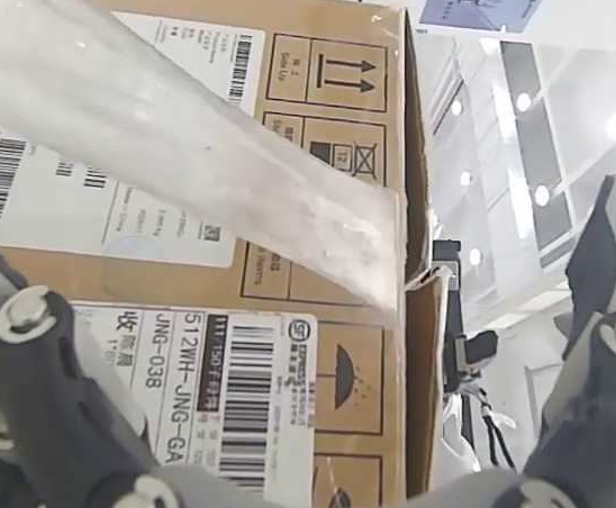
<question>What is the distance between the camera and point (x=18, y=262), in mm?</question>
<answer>177 mm or so.</answer>
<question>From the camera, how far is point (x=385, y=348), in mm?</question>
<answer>180 mm.</answer>
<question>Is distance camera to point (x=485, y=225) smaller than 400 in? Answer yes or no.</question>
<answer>yes</answer>
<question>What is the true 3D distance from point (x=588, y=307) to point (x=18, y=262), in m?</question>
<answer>Approximately 0.16 m.</answer>
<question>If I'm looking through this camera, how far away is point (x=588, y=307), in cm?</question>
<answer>I'd say 10 cm.</answer>
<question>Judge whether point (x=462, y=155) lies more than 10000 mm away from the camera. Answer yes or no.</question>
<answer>no</answer>
